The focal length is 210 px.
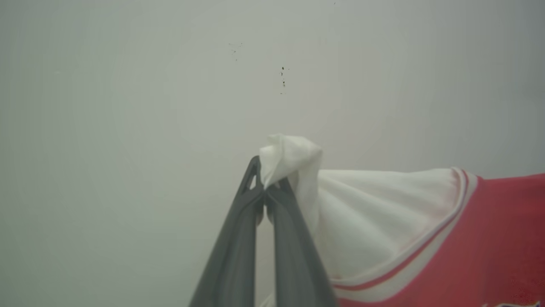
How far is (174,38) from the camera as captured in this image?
0.44 m

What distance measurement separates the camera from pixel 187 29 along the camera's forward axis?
0.44m

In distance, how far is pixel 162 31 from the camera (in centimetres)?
43.4

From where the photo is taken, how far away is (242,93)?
482mm

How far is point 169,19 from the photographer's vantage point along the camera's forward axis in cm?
42.5
